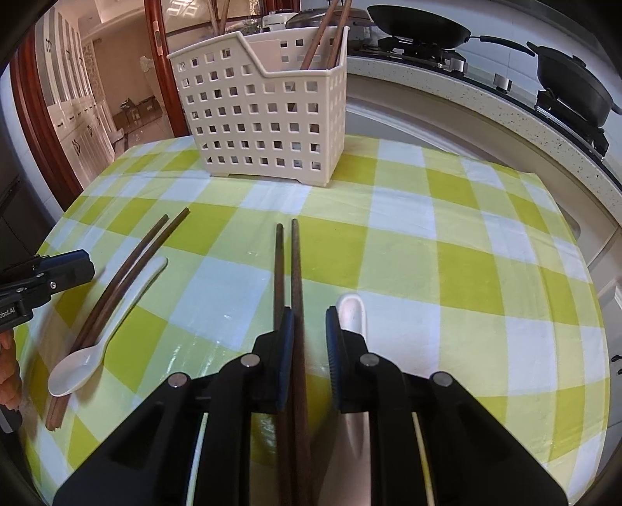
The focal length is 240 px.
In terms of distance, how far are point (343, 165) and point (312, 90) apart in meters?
0.105

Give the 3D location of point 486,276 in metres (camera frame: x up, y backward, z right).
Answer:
(-0.015, -0.144, 0.132)

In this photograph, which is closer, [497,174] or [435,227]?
[435,227]

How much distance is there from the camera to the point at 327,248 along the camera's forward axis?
6.63 inches

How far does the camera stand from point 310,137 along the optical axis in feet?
0.573

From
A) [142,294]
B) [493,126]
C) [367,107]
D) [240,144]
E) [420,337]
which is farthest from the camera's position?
[367,107]

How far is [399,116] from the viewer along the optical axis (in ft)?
1.358

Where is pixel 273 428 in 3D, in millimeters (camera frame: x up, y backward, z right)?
(-87, -97, -18)

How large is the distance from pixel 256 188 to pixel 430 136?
0.374 metres

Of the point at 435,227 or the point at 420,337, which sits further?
the point at 435,227

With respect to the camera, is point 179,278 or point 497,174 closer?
point 179,278

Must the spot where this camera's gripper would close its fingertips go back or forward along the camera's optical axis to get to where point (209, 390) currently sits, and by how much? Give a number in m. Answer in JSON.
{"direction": "back", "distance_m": 0.063}

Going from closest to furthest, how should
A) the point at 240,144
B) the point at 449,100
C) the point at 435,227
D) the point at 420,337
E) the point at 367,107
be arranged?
1. the point at 420,337
2. the point at 435,227
3. the point at 240,144
4. the point at 449,100
5. the point at 367,107

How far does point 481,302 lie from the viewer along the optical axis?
0.132 meters

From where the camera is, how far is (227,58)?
129mm

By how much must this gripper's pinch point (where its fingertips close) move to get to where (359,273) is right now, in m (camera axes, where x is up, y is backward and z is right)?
(0.025, -0.025, 0.031)

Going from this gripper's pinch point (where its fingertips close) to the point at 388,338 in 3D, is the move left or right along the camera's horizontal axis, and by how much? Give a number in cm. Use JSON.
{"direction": "right", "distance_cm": 4.3}

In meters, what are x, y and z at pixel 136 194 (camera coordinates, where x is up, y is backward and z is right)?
(0.079, -0.242, -0.223)

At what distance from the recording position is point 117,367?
0.112 meters

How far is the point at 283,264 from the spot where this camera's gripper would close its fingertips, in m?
0.048

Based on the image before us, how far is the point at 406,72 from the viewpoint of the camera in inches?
12.01

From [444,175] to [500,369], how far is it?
20.5 cm

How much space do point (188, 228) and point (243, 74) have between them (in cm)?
13.7

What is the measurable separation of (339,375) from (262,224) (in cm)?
14.1

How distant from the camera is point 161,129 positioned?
8.988 feet

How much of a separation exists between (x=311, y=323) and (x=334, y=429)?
0.062 meters

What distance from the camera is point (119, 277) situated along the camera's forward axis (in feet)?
0.519
